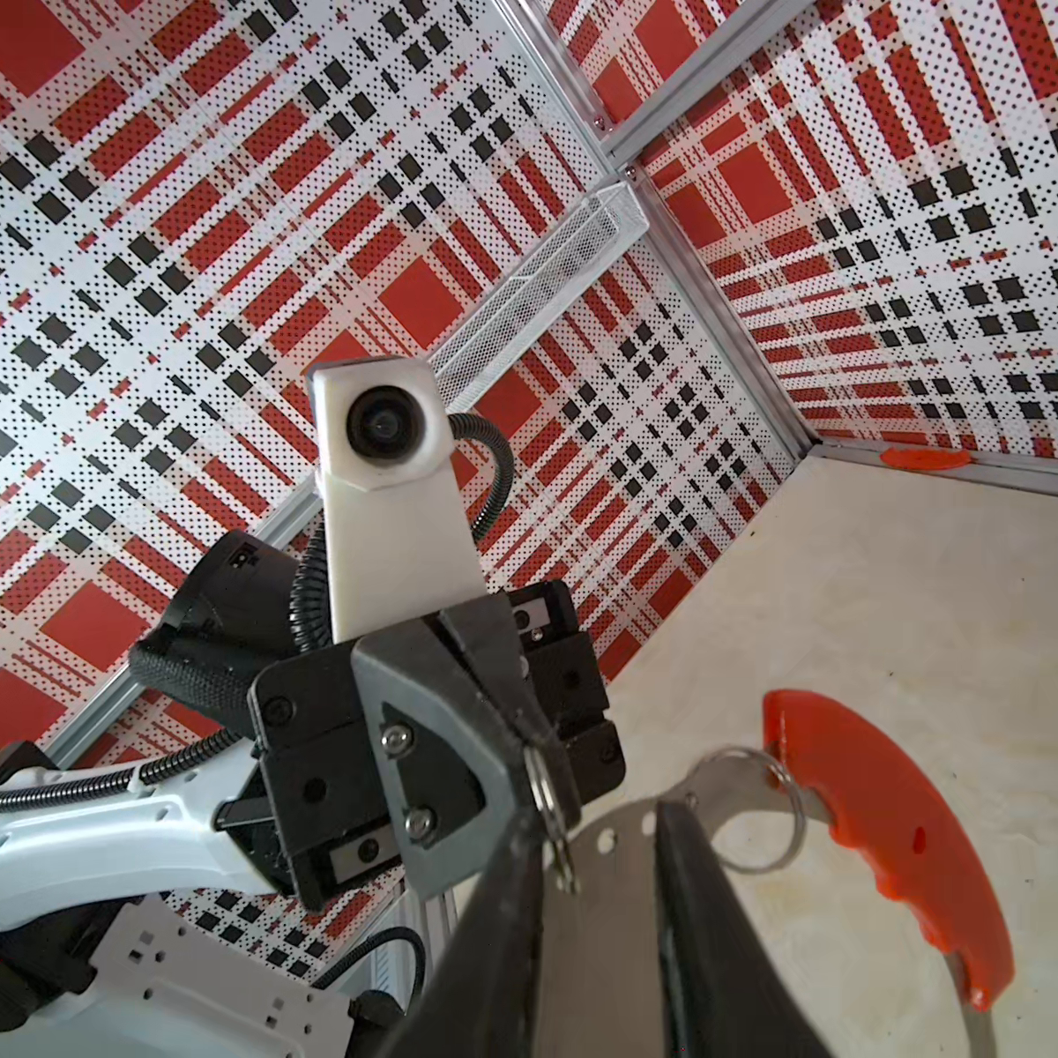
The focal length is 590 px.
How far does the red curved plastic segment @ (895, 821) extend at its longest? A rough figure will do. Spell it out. eighty-two millimetres
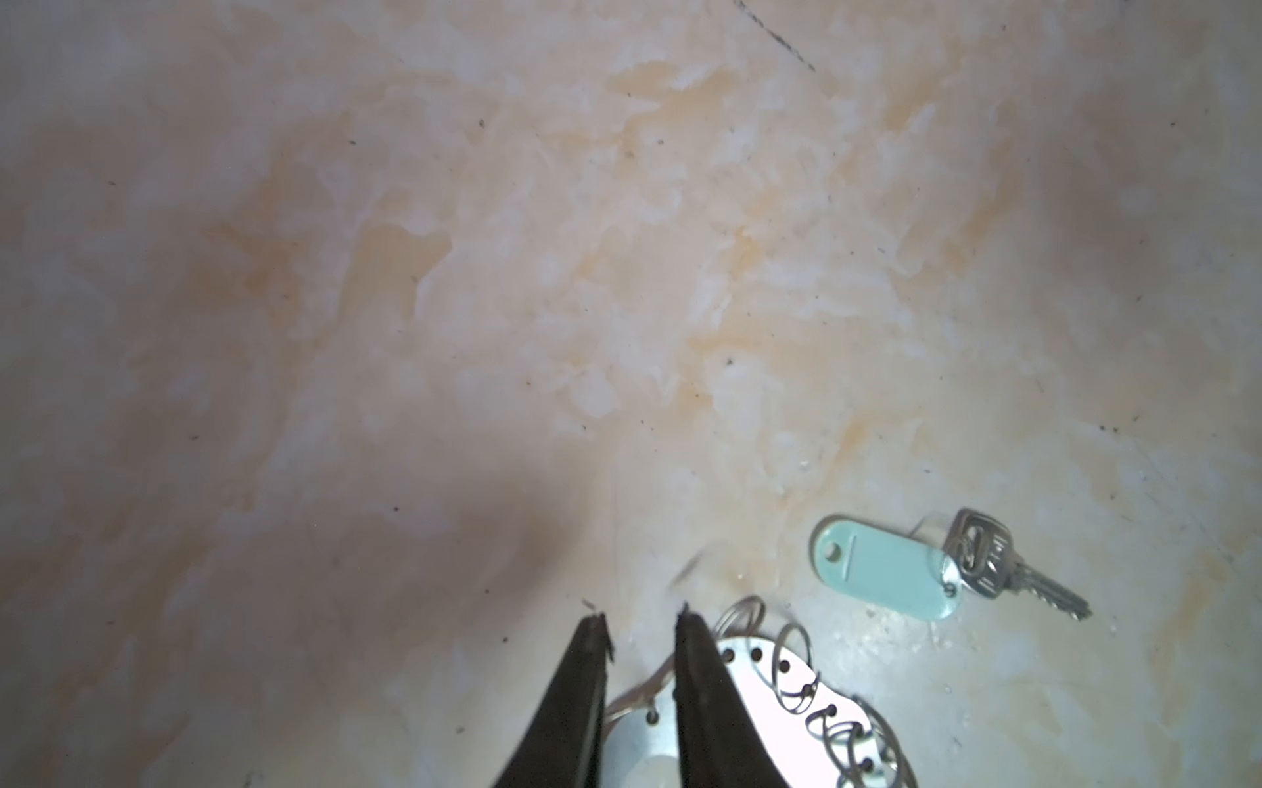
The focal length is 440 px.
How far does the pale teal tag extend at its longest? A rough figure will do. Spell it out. fifty-two millimetres
